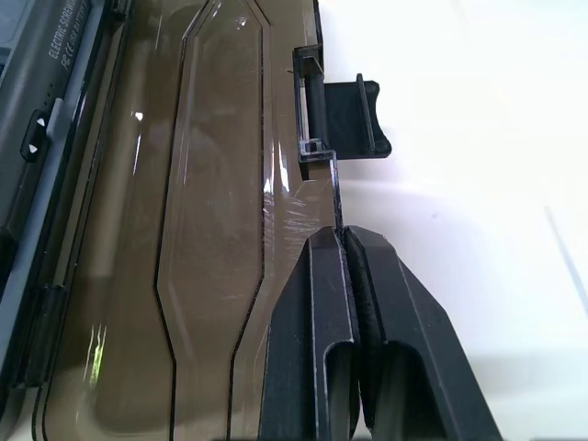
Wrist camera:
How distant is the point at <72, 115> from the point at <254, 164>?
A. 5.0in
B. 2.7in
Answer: B. 2.7in
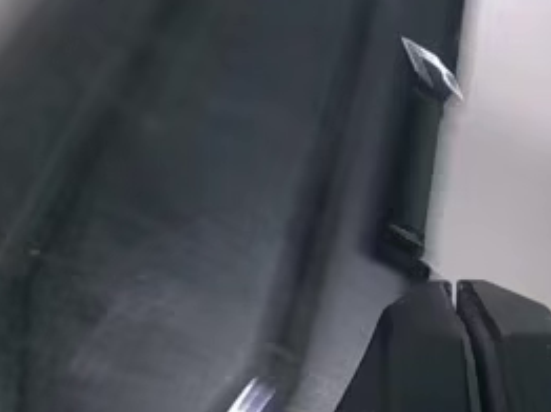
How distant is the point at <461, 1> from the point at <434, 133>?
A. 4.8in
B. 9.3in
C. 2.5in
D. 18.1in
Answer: C. 2.5in
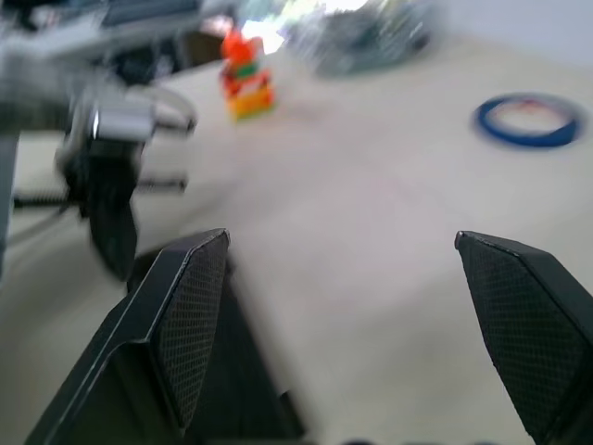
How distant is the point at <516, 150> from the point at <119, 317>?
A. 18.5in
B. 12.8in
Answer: A. 18.5in
